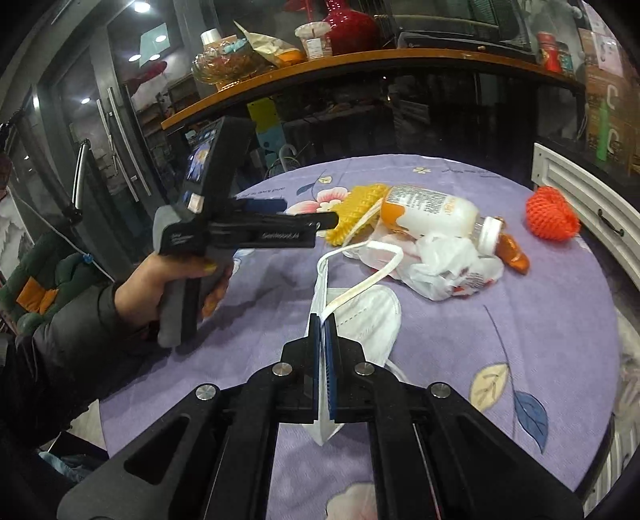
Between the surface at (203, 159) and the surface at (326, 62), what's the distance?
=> 21.1 inches
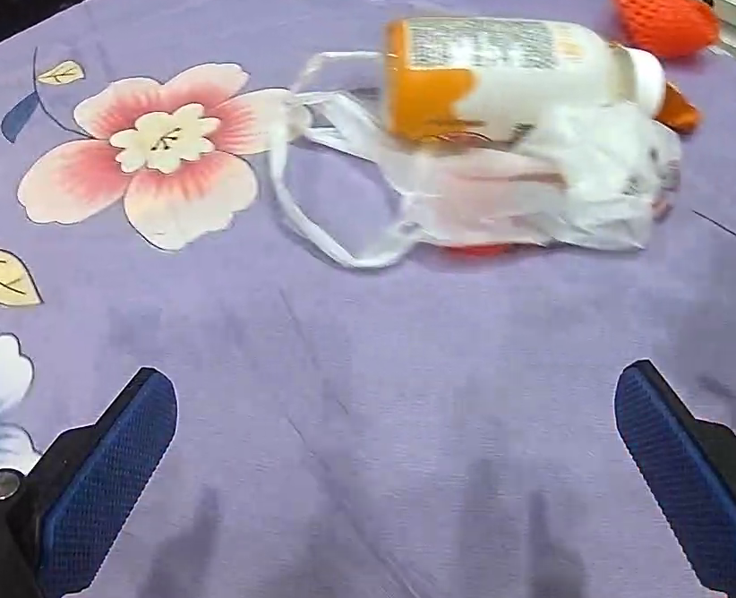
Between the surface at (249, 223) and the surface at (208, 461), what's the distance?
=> 4.4 inches
